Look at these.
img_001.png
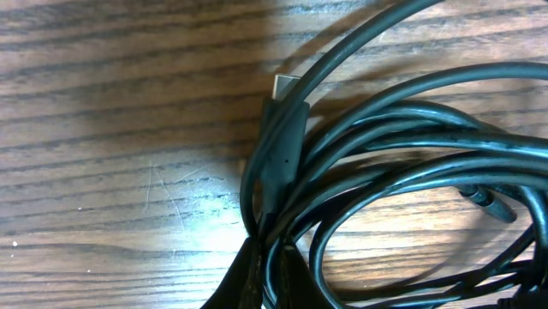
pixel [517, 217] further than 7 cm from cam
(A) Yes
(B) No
A
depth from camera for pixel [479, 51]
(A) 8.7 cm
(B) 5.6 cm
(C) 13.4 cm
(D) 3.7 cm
A
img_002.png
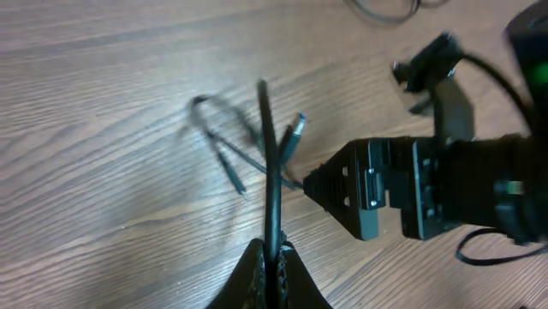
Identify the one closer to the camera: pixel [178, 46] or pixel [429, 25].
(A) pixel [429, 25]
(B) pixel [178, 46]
B
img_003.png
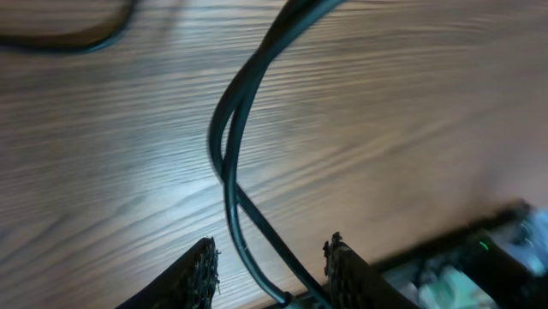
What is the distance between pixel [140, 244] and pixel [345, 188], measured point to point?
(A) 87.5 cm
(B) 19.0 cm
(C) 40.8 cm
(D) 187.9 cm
B
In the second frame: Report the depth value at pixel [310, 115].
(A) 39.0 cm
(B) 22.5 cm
A
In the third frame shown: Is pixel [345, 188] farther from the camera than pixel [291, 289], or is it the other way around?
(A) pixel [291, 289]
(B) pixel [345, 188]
A
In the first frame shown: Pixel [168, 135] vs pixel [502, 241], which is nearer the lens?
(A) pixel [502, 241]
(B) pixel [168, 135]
B
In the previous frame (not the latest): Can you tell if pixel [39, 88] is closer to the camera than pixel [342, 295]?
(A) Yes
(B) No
A
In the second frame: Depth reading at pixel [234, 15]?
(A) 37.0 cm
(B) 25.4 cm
A
